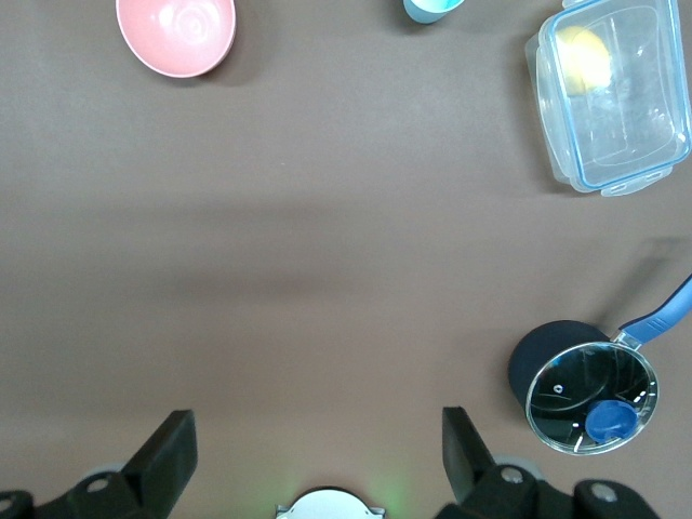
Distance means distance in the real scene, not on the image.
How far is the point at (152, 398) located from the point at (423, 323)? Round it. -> about 44 cm
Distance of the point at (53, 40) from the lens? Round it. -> about 53 cm
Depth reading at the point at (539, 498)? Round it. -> about 10 cm
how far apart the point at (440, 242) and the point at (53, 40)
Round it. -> about 57 cm
